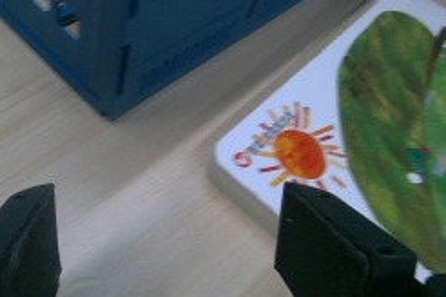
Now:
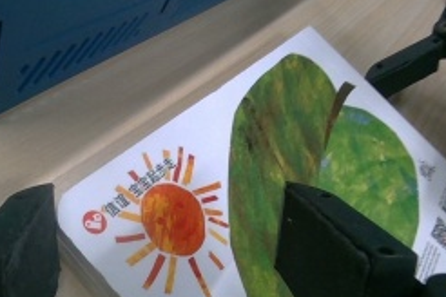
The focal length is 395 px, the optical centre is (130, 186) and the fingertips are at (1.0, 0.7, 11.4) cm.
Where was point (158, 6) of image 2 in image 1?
[244, 13]
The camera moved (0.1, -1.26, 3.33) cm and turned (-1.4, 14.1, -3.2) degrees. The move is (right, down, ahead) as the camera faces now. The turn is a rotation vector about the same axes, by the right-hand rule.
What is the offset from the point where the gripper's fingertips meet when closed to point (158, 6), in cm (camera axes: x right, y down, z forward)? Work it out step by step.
Match in image 1: (244, 13)
Lens distortion: small
With the camera's turn undone = (244, 13) rotated by (1.4, -14.1, 3.2) degrees = (154, 13)
Parallax in y = 13 - 6 = 7 px, too small to triangulate
Depth by eye ≈ 15.2 cm
Right of the camera = (x - centre x) · depth / focal length = (158 - 130) · 15.2 / 395 = 1.1 cm
Down from the camera = (y - centre y) · depth / focal length = (6 - 186) · 15.2 / 395 = -6.9 cm
Offset = (right, down, depth) - fingertips = (1.1, -6.9, 15.2) - (1.0, 0.7, 11.4) = (0.1, -7.6, 3.8) cm
Between the fingers? no
